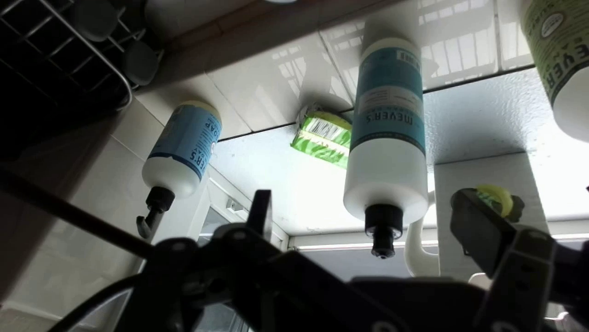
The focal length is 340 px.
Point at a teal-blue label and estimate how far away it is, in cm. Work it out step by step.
Location: (187, 141)
Opposite edges: (164, 128), (212, 148)
Apparent size = √((212 − 164)² + (148 − 128)²) = 52 px
Real size ≈ 6.1 cm
Distance = focal length × real size ÷ apparent size = 340 × 6.1 ÷ 52 = 39.9 cm
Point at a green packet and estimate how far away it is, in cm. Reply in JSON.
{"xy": [322, 139], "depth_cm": 42.7}
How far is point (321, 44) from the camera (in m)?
0.35
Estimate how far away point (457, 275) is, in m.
0.37
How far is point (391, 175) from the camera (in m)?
0.23
